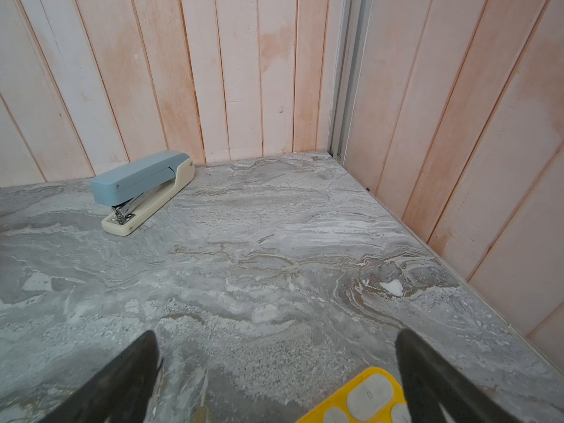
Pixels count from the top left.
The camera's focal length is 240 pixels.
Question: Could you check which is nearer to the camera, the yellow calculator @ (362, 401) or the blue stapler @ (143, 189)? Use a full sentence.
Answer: Of the blue stapler @ (143, 189) and the yellow calculator @ (362, 401), the one nearer the lens is the yellow calculator.

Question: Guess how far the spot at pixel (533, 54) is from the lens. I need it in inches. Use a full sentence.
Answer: The z-distance from the camera to the spot at pixel (533, 54) is 8.8in.

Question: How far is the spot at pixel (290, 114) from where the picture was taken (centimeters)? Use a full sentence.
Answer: Measured from the camera, the spot at pixel (290, 114) is 48.7cm away.

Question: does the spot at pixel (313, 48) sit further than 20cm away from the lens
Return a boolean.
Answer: true

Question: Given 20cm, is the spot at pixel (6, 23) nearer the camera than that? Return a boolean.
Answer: false

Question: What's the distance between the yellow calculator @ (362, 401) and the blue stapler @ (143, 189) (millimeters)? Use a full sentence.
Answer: The real-world distance between the yellow calculator @ (362, 401) and the blue stapler @ (143, 189) is approximately 306mm.

